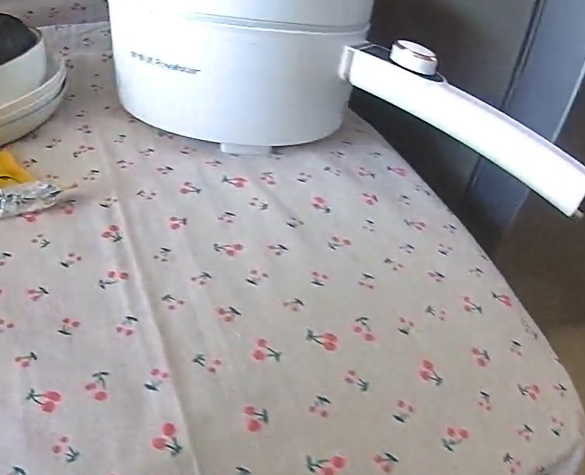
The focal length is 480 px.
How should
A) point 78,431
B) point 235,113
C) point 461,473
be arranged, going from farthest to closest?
1. point 235,113
2. point 461,473
3. point 78,431

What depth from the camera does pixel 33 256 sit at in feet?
0.885

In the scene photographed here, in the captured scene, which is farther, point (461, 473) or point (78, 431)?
point (461, 473)

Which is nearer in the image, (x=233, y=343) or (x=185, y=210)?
(x=233, y=343)

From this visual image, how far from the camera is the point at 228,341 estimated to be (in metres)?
0.249

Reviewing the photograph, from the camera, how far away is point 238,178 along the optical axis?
36.4 centimetres

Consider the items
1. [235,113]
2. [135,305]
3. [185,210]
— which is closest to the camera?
[135,305]

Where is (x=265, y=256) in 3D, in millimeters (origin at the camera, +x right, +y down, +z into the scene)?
(-17, 12, 305)

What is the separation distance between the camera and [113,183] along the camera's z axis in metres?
0.337

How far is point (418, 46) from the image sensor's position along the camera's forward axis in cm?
34.8

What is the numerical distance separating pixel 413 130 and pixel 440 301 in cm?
32.4

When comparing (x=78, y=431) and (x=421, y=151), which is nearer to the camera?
(x=78, y=431)

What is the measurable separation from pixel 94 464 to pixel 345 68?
1.076ft

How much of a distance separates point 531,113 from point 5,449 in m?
0.489

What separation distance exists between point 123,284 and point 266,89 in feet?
0.609

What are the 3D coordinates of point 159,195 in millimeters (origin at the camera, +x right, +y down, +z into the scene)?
(-93, -32, 336)

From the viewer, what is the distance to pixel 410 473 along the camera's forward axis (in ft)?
0.694

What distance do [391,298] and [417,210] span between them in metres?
0.111

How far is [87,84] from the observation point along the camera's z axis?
45.7cm

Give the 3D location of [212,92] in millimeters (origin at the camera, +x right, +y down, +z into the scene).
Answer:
(-54, -112, 351)

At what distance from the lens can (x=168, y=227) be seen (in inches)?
12.20

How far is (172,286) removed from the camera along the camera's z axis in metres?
0.271

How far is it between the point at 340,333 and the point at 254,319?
5.0 cm
